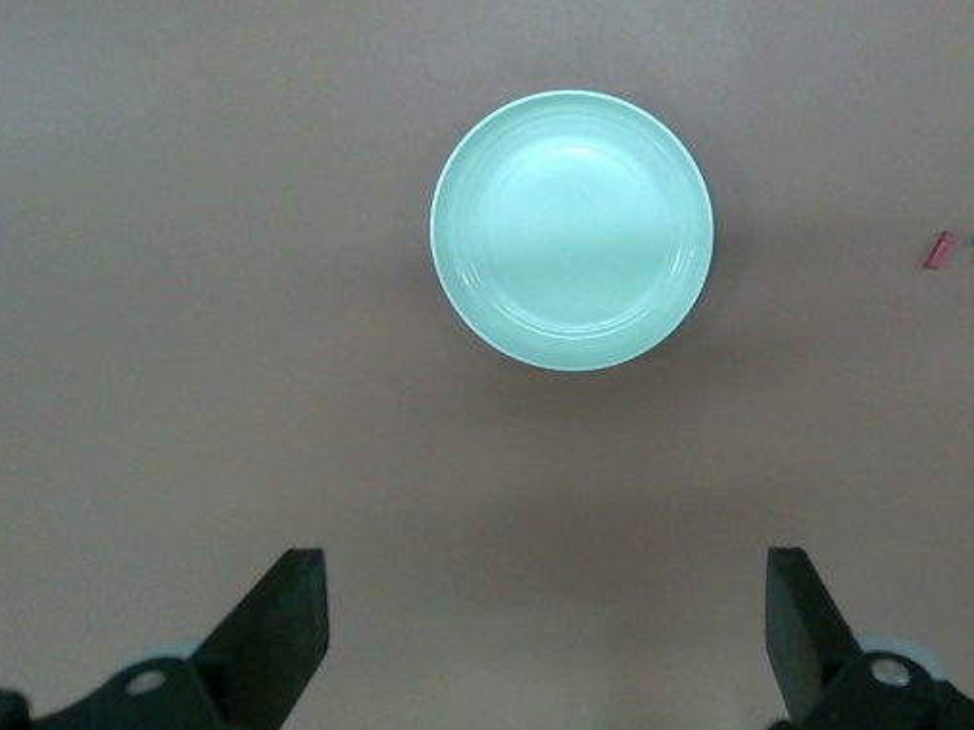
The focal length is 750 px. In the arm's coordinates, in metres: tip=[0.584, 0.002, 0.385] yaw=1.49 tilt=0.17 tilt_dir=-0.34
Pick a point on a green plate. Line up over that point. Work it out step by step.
Green plate: pixel (571, 206)
Where the gripper would land: (604, 234)
Gap right in the image ≈ -0.024 m
Gap up in the image ≈ 0.021 m
Image right, in the arm's axes = (cos(yaw), sin(yaw)) = (cos(1.49), sin(1.49)) = (0.081, 0.997)
Image up, in the arm's axes = (-sin(yaw), cos(yaw)) = (-0.997, 0.081)
Move = gap right × image right + gap up × image up = -0.024 × (0.081, 0.997) + 0.021 × (-0.997, 0.081) = (-0.023, -0.022) m
New position = tip + move = (0.584, 0.002) + (-0.023, -0.022) = (0.561, -0.020) m
Length of the move = √((-0.023)² + (-0.022)²) = 0.032 m
Lined up to begin with (within 0.02 m)? 0.032 ≥ 0.02, so no
